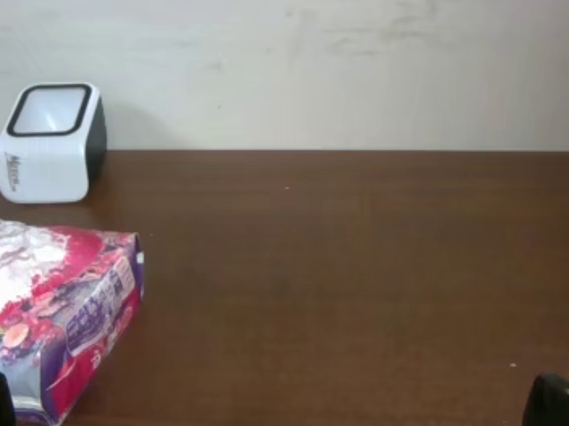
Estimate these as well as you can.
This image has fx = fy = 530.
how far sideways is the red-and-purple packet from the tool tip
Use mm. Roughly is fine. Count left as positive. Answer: 139
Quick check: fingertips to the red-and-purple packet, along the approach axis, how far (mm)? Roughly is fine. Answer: 170
